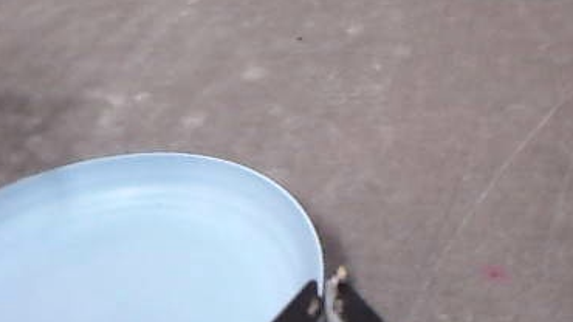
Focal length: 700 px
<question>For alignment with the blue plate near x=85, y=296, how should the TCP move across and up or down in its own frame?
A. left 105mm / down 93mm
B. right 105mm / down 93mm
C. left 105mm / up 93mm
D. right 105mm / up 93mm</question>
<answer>A</answer>
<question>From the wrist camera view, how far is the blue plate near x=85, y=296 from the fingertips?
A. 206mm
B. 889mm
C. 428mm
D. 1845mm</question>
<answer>A</answer>
